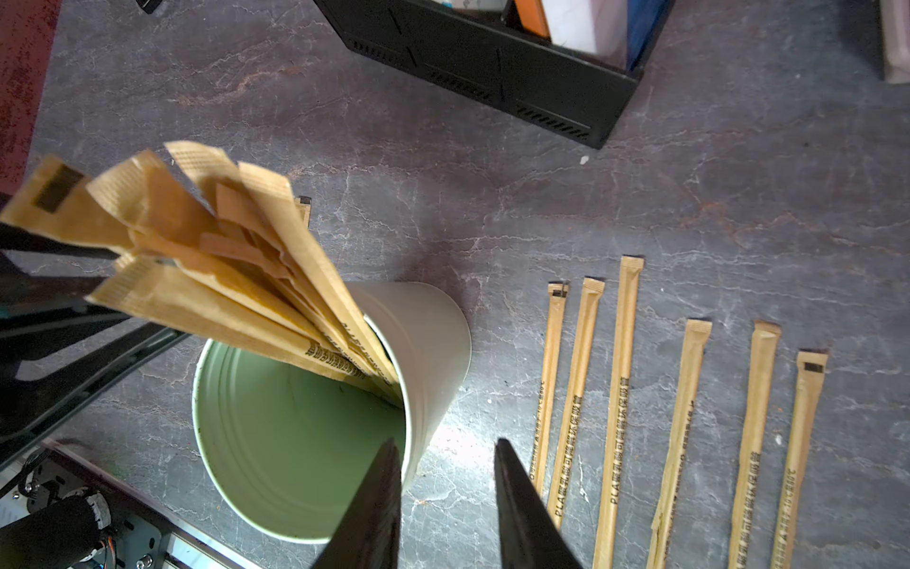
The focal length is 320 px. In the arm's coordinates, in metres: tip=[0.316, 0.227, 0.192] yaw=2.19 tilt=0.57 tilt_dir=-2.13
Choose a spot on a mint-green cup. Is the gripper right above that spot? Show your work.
Mint-green cup: at (292, 431)
Spot straight below the gripper: (503, 357)
Offset right in the image ≈ -0.112 m
Offset up in the image ≈ -0.027 m
Image right, in the arm's axes = (cos(yaw), sin(yaw)) = (cos(2.19), sin(2.19)) = (-0.580, 0.814)
Image up, in the arm's axes = (-sin(yaw), cos(yaw)) = (-0.814, -0.580)
Move = offset right × image right + offset up × image up = -0.112 × (-0.580, 0.814) + (-0.027) × (-0.814, -0.580) = (0.087, -0.076) m
Target = tip + move = (0.316, 0.227) + (0.087, -0.076) = (0.403, 0.151) m
Length of the move = √(0.087² + (-0.076)²) = 0.116 m
Lined up (within 0.02 m)? 0.116 ≥ 0.02, so no
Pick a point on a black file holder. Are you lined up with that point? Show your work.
Black file holder: at (551, 86)
Spot straight below the gripper: (503, 357)
Offset right in the image ≈ 0.038 m
Offset up in the image ≈ 0.176 m
Image right, in the arm's axes = (cos(yaw), sin(yaw)) = (cos(2.19), sin(2.19)) = (-0.580, 0.814)
Image up, in the arm's axes = (-sin(yaw), cos(yaw)) = (-0.814, -0.580)
Move = offset right × image right + offset up × image up = 0.038 × (-0.580, 0.814) + 0.176 × (-0.814, -0.580) = (-0.165, -0.071) m
Target = tip + move = (0.316, 0.227) + (-0.165, -0.071) = (0.151, 0.156) m
Length of the move = √((-0.165)² + (-0.071)²) = 0.180 m
Lined up (within 0.02 m)? 0.180 ≥ 0.02, so no
